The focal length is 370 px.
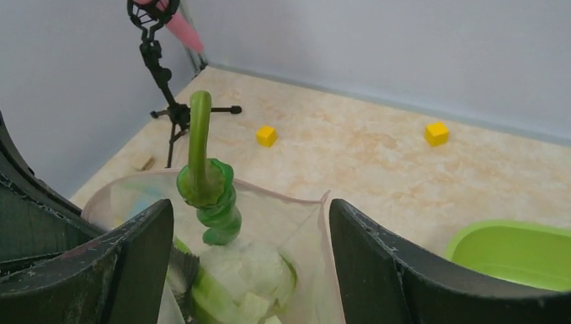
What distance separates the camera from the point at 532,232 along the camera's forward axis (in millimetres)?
389

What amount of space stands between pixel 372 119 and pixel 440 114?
0.372 ft

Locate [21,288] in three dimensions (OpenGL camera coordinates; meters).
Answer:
(-0.045, -0.022, -0.059)

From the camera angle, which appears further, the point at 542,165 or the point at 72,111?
the point at 72,111

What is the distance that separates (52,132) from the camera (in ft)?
2.072

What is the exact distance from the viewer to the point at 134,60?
0.736 m

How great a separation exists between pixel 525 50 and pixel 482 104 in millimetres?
107

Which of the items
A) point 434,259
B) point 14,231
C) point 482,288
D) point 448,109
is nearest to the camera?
point 482,288

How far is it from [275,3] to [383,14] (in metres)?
0.199

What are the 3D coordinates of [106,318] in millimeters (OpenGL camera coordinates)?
(-40, -35, -80)

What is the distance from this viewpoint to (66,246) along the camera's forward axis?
0.159 m

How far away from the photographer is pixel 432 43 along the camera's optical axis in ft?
1.856

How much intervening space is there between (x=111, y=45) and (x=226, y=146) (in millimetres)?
304

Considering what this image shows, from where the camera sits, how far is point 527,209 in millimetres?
492

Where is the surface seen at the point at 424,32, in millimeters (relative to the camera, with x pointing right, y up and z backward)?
(209, 195, -559)

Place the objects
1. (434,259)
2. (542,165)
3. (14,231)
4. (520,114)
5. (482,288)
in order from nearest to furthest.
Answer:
(482,288) < (434,259) < (14,231) < (542,165) < (520,114)

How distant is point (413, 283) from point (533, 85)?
58.2 centimetres

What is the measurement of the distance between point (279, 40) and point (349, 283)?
662mm

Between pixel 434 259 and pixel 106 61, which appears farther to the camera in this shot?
pixel 106 61

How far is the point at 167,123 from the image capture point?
72.8cm

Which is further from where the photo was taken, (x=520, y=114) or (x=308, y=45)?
(x=308, y=45)

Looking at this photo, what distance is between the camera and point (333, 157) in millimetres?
601

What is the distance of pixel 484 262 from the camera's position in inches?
16.88
